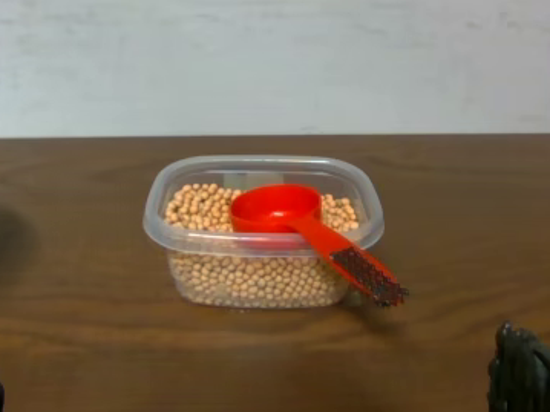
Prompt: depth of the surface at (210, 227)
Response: 35.3 centimetres

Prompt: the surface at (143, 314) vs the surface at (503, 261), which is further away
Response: the surface at (503, 261)

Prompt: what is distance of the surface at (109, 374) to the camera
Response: 29.5 centimetres

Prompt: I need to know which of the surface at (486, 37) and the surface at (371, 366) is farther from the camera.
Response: the surface at (486, 37)

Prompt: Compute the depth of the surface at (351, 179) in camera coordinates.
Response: 38.2 centimetres

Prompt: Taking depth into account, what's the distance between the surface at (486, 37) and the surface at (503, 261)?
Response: 29.7 centimetres

